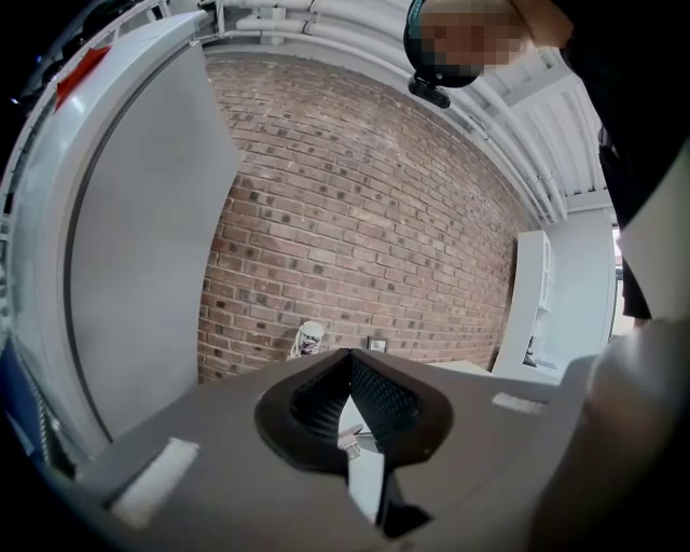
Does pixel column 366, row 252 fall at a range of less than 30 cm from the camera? no
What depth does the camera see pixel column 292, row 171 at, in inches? Its depth is about 24.0 in.
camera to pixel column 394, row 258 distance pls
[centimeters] 75.5 cm.
